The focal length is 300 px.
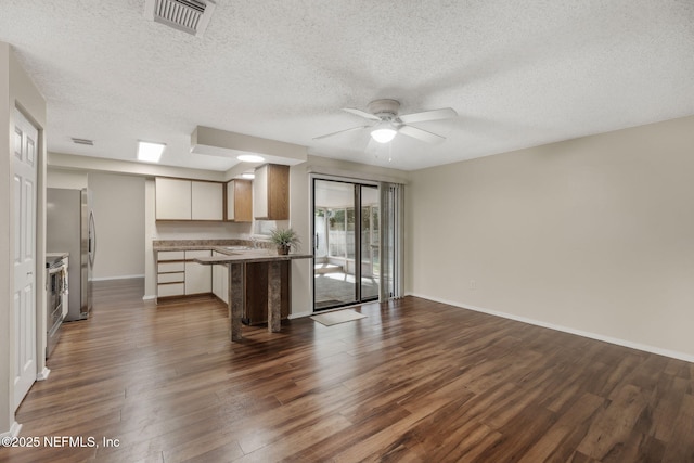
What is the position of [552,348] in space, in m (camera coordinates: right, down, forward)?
(2.25, 1.28, 3.32)

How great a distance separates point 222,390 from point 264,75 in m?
2.47

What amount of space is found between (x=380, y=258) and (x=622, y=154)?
11.3 feet

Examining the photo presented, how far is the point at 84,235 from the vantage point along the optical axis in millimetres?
4164

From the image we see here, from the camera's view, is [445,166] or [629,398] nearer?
[629,398]

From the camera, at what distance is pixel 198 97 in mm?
2641

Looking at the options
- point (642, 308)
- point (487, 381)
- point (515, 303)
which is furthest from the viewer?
point (515, 303)

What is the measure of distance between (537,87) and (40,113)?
4092 mm

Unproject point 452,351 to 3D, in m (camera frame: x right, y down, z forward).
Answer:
(1.12, 1.27, 3.22)

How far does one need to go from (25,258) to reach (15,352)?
0.65m

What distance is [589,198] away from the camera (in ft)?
12.0

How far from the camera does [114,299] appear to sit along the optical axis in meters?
5.49

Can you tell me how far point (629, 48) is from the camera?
6.29 ft

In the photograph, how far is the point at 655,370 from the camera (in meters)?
2.82

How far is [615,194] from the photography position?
11.4 feet

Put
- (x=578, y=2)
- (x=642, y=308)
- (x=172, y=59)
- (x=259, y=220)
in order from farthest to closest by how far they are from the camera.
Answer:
(x=259, y=220)
(x=642, y=308)
(x=172, y=59)
(x=578, y=2)

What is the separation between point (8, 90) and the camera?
185cm

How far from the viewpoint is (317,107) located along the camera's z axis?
2.87m

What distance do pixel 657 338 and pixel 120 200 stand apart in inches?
405

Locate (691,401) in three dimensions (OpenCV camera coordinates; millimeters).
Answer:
(2608, 1289, 2303)

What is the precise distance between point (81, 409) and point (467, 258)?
4819mm

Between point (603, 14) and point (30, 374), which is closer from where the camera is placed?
point (603, 14)

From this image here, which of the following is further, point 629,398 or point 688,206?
point 688,206
